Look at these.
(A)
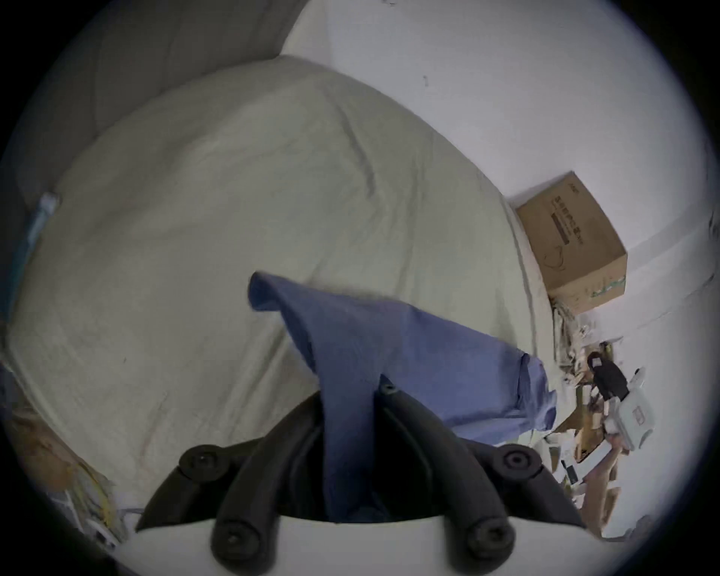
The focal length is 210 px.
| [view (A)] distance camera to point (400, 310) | 231 mm |
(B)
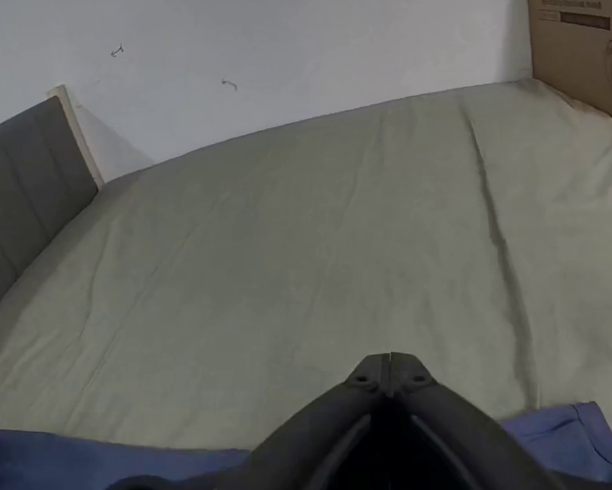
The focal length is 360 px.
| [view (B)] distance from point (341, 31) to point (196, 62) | 434 mm |
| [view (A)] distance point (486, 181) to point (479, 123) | 298 mm |
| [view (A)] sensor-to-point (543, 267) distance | 811 mm |
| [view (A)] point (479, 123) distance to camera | 676 mm |
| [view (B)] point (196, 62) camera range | 965 mm |
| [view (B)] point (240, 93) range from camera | 1009 mm |
